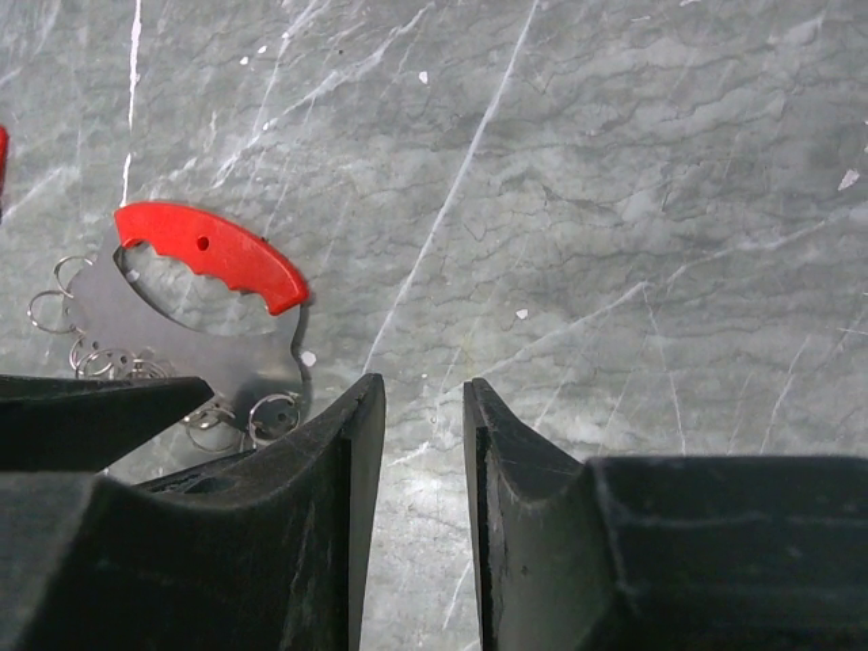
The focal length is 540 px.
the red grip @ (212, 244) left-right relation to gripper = left
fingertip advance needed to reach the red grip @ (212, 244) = 10.3 centimetres
